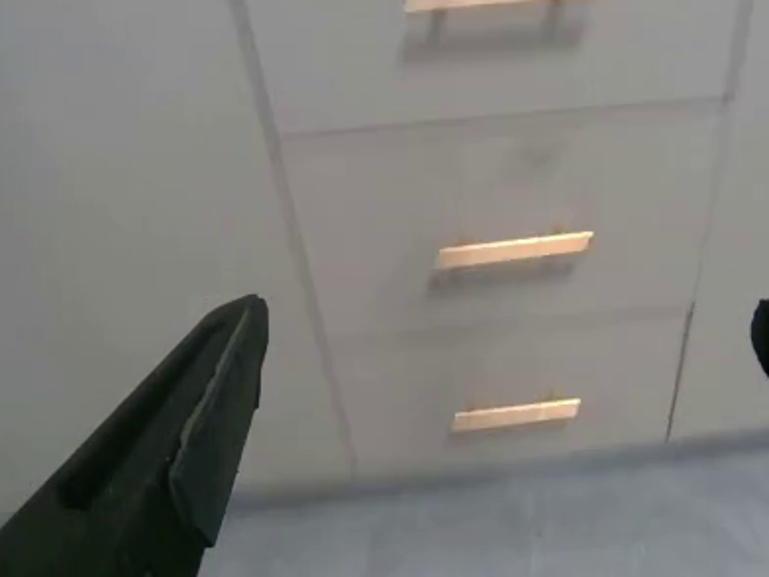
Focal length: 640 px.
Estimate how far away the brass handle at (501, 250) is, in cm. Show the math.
Physical span ~ 15.8 cm
Edges: (437, 259), (589, 240)
Apparent span = sqrt((589 - 437)**2 + (259 - 240)**2) = 153 px
Depth = focal length * physical span / apparent span = 640 * 15.8 / 153 = 66.1 cm
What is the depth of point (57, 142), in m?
0.54
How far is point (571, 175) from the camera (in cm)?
62.5
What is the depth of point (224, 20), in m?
0.50
